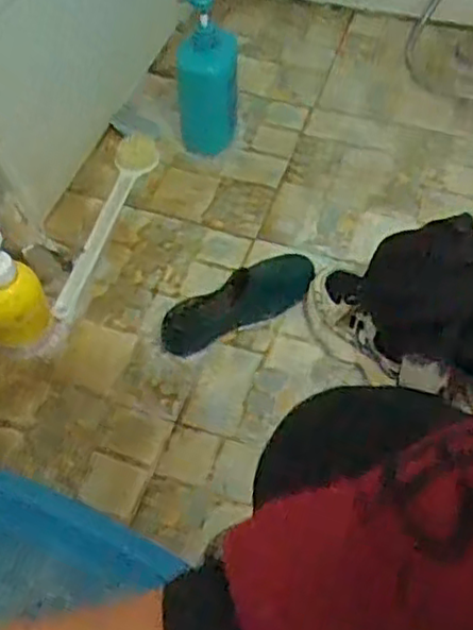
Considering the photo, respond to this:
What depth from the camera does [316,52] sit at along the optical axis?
1.410 meters

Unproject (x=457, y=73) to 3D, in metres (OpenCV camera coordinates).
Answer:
(0.438, -0.478, 1.401)

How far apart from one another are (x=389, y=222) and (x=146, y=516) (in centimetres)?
59.2

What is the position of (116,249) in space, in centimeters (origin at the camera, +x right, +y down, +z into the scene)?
(-17.6, -9.7, 104.1)

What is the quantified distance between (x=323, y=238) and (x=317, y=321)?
0.632 ft

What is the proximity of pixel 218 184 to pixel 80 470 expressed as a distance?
0.519m

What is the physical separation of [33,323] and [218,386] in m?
0.245

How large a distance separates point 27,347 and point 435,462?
2.432ft

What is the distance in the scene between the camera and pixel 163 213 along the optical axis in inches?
43.21

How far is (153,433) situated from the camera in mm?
867

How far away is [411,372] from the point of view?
0.821 m

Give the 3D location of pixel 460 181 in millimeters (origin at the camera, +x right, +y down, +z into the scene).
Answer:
(371, -222, 1173)

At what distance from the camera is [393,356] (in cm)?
84.7

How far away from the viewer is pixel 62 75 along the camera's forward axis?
1178mm

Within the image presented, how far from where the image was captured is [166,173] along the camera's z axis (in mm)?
1154

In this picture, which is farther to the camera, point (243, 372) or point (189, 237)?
point (189, 237)

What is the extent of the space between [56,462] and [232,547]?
0.614 meters

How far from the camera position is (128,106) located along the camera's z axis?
121.5 centimetres

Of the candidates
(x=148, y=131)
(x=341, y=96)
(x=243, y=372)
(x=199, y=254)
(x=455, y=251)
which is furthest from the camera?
(x=341, y=96)

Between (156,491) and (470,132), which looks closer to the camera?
(156,491)

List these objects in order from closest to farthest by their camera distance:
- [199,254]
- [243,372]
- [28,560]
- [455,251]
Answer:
[28,560]
[455,251]
[243,372]
[199,254]

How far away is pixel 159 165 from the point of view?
1.161m
